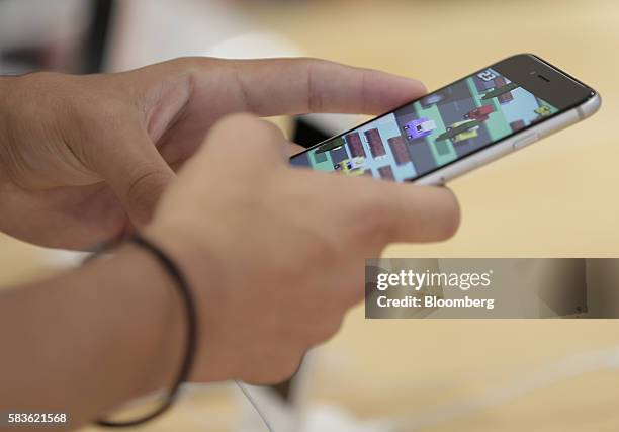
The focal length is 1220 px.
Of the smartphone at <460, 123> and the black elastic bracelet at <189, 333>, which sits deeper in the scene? the smartphone
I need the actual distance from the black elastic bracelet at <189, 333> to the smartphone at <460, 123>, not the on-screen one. ~17.9 cm
